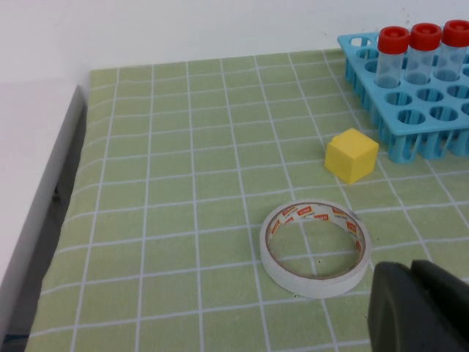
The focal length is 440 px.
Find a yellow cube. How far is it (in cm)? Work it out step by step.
Pixel: (352, 152)
Edges: (332, 140), (372, 170)
Apparent size = sqrt((372 - 332)**2 + (170 - 140)**2) = 50 px
Actual size ~ 5.6 cm
Distance = focal length * actual size / apparent size = 440 * 5.6 / 50 = 49.3 cm
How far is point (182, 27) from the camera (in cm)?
65.4
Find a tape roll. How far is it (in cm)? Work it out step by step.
Pixel: (333, 285)
Edges: (259, 235), (368, 260)
Apparent size = sqrt((368 - 259)**2 + (260 - 235)**2) = 112 px
Actual size ~ 9.4 cm
Distance = focal length * actual size / apparent size = 440 * 9.4 / 112 = 36.9 cm
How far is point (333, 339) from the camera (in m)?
0.342
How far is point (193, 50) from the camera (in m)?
0.681
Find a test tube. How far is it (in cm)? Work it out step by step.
Pixel: (393, 40)
Edges: (388, 87), (395, 27)
Apparent size = sqrt((395 - 388)**2 + (87 - 27)**2) = 60 px
Actual size ~ 6.4 cm
Distance = focal length * actual size / apparent size = 440 * 6.4 / 60 = 46.9 cm
